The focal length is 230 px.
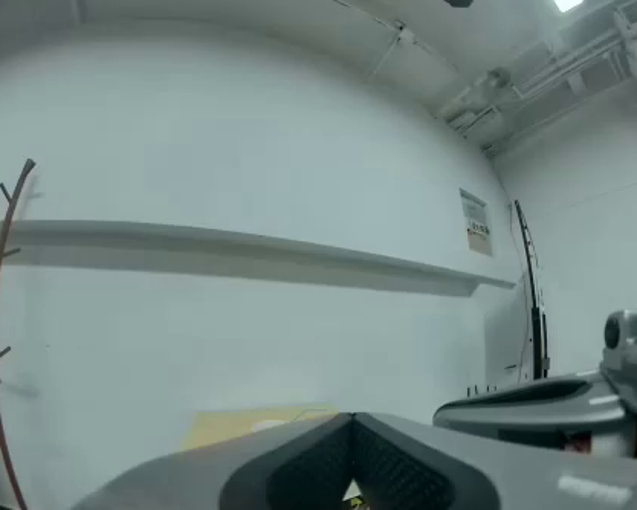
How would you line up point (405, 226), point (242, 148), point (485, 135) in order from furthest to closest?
point (485, 135) → point (405, 226) → point (242, 148)

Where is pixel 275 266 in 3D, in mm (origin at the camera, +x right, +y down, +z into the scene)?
(-200, 51, 1075)

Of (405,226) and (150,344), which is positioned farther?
(405,226)

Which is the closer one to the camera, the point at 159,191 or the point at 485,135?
the point at 159,191

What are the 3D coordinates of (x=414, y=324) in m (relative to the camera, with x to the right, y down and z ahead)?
(0.584, 0.415, 1.277)

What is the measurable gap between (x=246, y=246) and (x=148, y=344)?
58.7 centimetres

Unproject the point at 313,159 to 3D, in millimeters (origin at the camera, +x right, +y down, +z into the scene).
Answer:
(-28, -490, 1166)

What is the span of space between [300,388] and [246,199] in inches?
34.04

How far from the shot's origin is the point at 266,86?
3.996 ft

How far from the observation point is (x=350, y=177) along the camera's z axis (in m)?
1.222

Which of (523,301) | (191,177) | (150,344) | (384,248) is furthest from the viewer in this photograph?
(523,301)

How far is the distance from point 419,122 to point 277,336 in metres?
1.956

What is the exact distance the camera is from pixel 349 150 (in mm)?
1287

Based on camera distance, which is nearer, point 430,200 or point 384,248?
point 384,248

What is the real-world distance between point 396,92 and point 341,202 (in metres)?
1.427

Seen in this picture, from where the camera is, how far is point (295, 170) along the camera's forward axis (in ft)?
3.621

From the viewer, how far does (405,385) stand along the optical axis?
1.132 meters

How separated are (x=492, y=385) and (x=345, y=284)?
1.445 meters

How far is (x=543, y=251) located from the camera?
161.0 centimetres

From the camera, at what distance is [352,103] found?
1.455 m

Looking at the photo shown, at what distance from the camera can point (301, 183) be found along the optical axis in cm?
109.0

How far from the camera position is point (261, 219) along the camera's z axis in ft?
3.153

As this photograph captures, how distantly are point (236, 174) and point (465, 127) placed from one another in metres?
2.305
